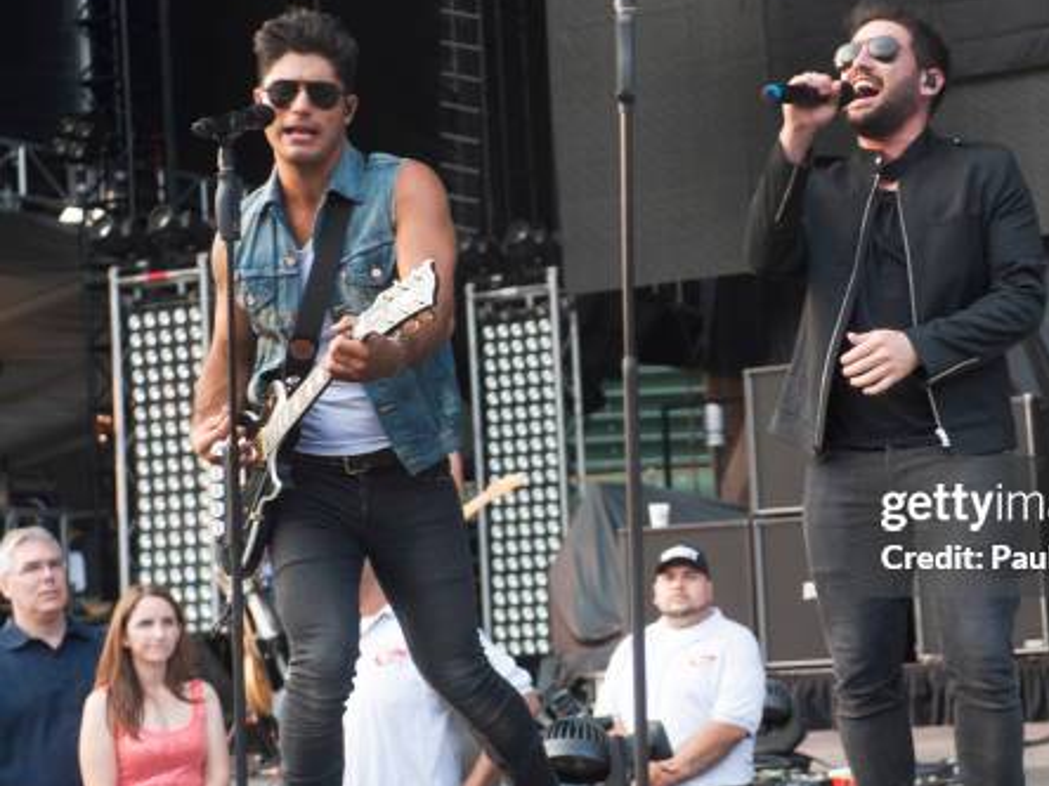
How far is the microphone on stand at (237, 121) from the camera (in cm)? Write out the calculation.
Opposite edges: (194, 135), (274, 114)
Actual size ≈ 16.8 cm
Size in the image = √((274 − 194)² + (135 − 114)²) = 83 px
Focal length ≈ 2170 px
Depth = focal length × actual size / size in the image = 2170 × 16.8 / 83 = 439.2 cm
